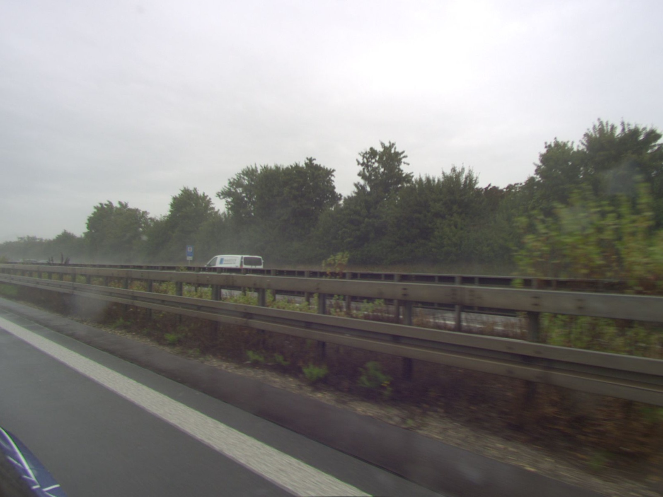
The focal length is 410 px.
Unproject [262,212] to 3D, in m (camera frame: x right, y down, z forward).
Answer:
(-7.83, -3.92, 47.00)

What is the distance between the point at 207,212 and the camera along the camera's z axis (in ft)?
209

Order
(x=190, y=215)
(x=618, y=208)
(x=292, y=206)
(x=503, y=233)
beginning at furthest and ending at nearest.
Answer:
(x=190, y=215) > (x=292, y=206) > (x=503, y=233) > (x=618, y=208)

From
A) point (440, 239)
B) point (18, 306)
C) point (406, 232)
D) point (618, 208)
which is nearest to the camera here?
point (18, 306)

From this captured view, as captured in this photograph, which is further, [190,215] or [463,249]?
[190,215]

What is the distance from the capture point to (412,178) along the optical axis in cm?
4050

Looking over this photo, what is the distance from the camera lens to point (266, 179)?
151 ft

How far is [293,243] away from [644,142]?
102ft

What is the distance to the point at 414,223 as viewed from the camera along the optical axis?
33020 mm

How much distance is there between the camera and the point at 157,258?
6455 cm

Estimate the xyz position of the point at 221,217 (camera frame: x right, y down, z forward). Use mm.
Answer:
(-14664, -4025, 55695)

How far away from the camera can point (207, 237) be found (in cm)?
5438

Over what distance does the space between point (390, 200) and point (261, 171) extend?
66.0 ft

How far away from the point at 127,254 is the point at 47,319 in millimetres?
69400

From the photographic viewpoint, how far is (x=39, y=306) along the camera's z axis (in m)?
13.3

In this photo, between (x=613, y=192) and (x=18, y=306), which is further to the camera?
(x=613, y=192)

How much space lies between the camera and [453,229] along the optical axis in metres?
30.3

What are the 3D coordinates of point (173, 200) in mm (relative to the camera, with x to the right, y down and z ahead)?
(-23069, -6822, 61335)

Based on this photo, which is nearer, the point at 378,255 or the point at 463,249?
the point at 463,249

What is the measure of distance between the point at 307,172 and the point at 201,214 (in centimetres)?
2302

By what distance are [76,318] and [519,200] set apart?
28.5 metres

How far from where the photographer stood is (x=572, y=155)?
26.4 m

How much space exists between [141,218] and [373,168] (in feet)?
169
